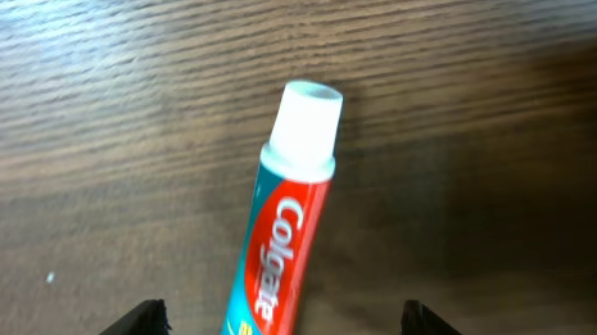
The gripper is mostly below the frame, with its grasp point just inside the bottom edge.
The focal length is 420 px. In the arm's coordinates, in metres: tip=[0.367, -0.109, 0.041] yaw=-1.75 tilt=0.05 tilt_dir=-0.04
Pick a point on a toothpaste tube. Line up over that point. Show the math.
Toothpaste tube: at (298, 164)
Where the gripper would land: (285, 242)
Offset right in the picture ~ 0.004 m
Offset up in the picture ~ 0.024 m
Picture right, in the arm's axes = (cos(yaw), sin(yaw)) = (cos(-1.75), sin(-1.75)) = (-0.178, -0.984)
Picture up, in the arm's axes = (-sin(yaw), cos(yaw)) = (0.984, -0.178)
Move = offset right * picture right + offset up * picture up = 0.004 * (-0.178, -0.984) + 0.024 * (0.984, -0.178) = (0.023, -0.008) m
Goal = tip + move = (0.367, -0.109) + (0.023, -0.008) = (0.390, -0.117) m
Distance to move = sqrt(0.023**2 + (-0.008)**2) = 0.024 m
Lined up before the move (within 0.02 m)? 0.024 >= 0.02, so no
